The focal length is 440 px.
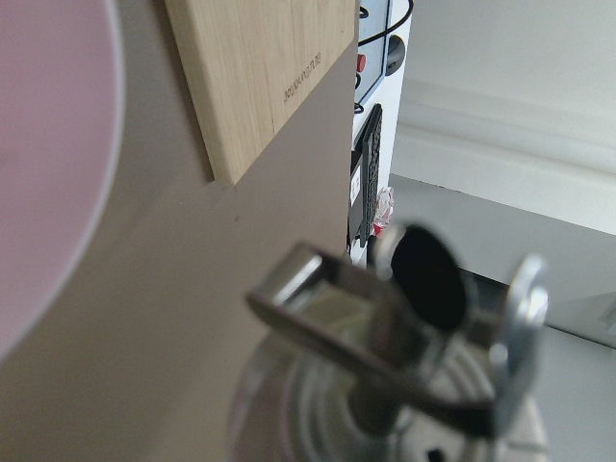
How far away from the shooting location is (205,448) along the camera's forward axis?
0.478m

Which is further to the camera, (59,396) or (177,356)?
(177,356)

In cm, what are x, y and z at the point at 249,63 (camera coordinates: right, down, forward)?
(-3.9, -11.0, 29.4)

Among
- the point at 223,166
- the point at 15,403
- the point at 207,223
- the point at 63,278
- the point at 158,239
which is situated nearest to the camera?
the point at 63,278

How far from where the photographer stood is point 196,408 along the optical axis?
425 millimetres

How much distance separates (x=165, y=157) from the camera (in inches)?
10.61

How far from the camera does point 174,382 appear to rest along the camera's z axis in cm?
36.9

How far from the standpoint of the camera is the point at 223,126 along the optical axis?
28.8 cm

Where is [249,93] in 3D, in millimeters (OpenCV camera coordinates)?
(-41, -93, 306)

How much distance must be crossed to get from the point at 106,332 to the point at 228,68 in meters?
0.177

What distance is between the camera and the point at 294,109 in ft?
1.242

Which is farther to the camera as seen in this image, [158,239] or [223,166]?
[223,166]

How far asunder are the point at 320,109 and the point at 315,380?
327mm

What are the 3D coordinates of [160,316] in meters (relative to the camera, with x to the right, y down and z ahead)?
(-0.106, 0.062, 0.318)

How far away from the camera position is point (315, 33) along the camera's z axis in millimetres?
371

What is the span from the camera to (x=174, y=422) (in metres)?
0.391

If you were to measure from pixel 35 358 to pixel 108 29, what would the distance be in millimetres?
209

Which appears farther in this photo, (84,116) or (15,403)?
(15,403)

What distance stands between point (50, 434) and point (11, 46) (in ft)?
0.820

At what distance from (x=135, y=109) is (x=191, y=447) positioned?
0.348 metres

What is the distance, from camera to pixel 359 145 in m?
1.033

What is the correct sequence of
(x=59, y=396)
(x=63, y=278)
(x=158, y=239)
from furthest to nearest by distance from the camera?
(x=158, y=239) → (x=59, y=396) → (x=63, y=278)

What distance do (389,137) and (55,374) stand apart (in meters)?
1.222
